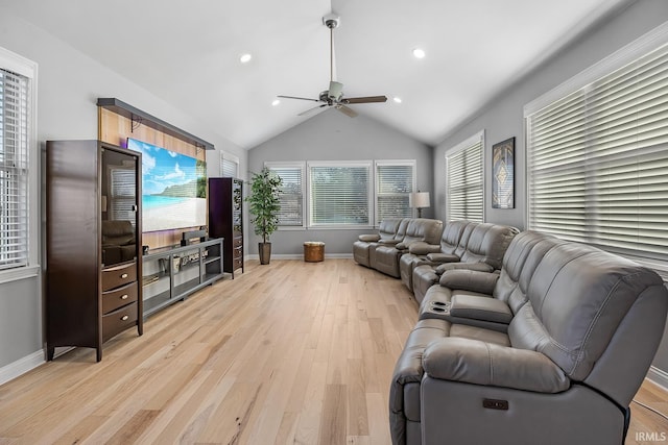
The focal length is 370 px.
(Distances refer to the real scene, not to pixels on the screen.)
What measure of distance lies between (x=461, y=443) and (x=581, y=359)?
54 centimetres

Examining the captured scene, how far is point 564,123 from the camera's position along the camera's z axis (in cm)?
341

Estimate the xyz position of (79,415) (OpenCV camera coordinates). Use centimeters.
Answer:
(-143, 109, 207)

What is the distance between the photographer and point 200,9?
3.40 m

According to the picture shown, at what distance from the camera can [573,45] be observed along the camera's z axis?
3.21 metres

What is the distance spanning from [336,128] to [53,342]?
671 cm

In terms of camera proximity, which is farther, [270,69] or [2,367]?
[270,69]

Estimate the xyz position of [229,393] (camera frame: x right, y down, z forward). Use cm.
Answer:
(-66, 108, 232)

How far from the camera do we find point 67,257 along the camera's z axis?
9.21 ft

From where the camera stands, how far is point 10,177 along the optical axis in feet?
8.44

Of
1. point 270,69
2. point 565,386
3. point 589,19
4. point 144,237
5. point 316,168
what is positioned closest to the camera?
point 565,386

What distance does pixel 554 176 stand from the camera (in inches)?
141

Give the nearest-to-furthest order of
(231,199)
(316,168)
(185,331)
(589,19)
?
(589,19)
(185,331)
(231,199)
(316,168)

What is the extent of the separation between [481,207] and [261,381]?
4.32 m

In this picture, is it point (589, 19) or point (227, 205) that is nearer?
point (589, 19)

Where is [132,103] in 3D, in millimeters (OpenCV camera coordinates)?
(-2212, -1303, 4035)

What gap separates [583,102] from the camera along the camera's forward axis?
3.11 m

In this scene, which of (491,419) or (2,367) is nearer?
(491,419)

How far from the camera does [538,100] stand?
380 cm

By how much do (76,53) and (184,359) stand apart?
9.03 feet

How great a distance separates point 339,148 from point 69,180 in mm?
6165

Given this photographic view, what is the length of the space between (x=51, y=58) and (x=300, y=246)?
6.02m

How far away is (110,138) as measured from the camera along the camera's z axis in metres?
3.65
